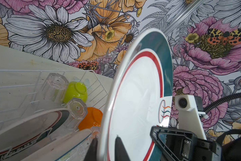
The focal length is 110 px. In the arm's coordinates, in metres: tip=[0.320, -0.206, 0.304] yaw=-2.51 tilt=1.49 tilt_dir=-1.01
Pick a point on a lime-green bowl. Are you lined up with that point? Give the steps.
Lime-green bowl: pixel (76, 91)
Spot straight below the gripper: (106, 145)
Error right in the image ≈ 0.028 m (as if seen from straight overhead; perspective puts the point's pixel left of the landing spot)
Error up in the image ≈ 0.288 m
Image right, in the arm's axes = (cos(yaw), sin(yaw)) = (cos(-2.51), sin(-2.51)) = (-0.807, -0.590)
Image up, in the arm's axes = (-sin(yaw), cos(yaw)) = (0.590, -0.807)
Move = error right × image right + error up × image up = 0.028 × (-0.807, -0.590) + 0.288 × (0.590, -0.807) = (0.147, -0.249) m
Goal = tip + move = (0.320, -0.206) + (0.147, -0.249) = (0.467, -0.455) m
Length of the move = √(0.147² + (-0.249)²) = 0.289 m
Lined up (within 0.02 m)? 0.289 ≥ 0.02, so no
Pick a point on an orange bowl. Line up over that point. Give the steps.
Orange bowl: pixel (90, 119)
Spot straight below the gripper: (106, 145)
Error right in the image ≈ 0.111 m (as if seen from straight overhead; perspective puts the point's pixel left of the landing spot)
Error up in the image ≈ 0.219 m
Image right, in the arm's axes = (cos(yaw), sin(yaw)) = (cos(-2.51), sin(-2.51)) = (-0.807, -0.590)
Image up, in the arm's axes = (-sin(yaw), cos(yaw)) = (0.590, -0.807)
Move = error right × image right + error up × image up = 0.111 × (-0.807, -0.590) + 0.219 × (0.590, -0.807) = (0.040, -0.242) m
Goal = tip + move = (0.320, -0.206) + (0.040, -0.242) = (0.360, -0.448) m
Length of the move = √(0.040² + (-0.242)²) = 0.245 m
Lined up already (within 0.02 m)? 0.245 ≥ 0.02, so no
